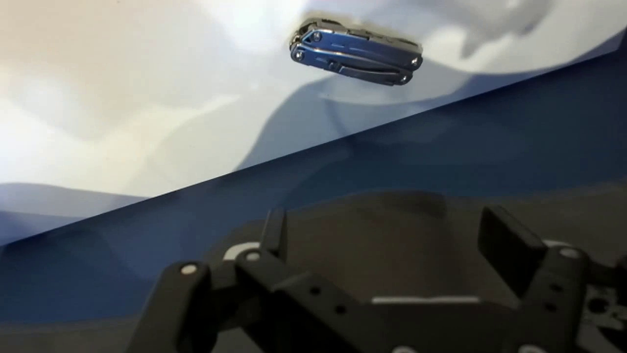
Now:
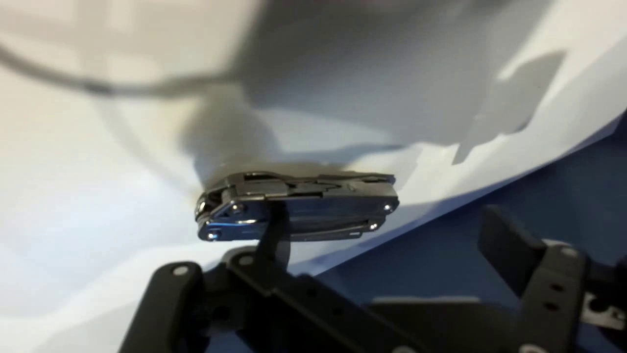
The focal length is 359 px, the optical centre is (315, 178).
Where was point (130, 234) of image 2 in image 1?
[264, 29]
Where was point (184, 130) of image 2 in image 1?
out of view
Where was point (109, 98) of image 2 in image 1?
out of view
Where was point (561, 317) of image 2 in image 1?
on the gripper
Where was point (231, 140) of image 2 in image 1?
out of view
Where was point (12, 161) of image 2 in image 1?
out of view
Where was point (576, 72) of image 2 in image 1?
out of view
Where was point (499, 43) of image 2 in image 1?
out of view
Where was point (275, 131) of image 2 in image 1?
out of view
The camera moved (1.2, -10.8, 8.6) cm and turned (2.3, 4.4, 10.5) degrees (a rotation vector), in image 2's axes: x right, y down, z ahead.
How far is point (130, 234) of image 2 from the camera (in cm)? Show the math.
In image 1: (264, 29)
Lens distortion: small
Corrected for the turn = (264, 29) rotated by (-2.3, -4.4, -10.5) degrees = (211, 57)
Shift in y = 57 − 234 = -177 px
Pixels from centre = 57 − 178 = -121 px
Depth = (focal length × move down − pixels from centre × move ahead) ÷ shift = (359 × (-10.8) − (-121) × 8.6) ÷ (-177) = (-3877.2 − (-1040.6)) ÷ (-177) = -2836.6 ÷ (-177) = 16.0 cm
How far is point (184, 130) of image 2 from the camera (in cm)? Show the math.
In image 1: out of view, so can't triangulate
Depth by eye ≈ 12.6 cm
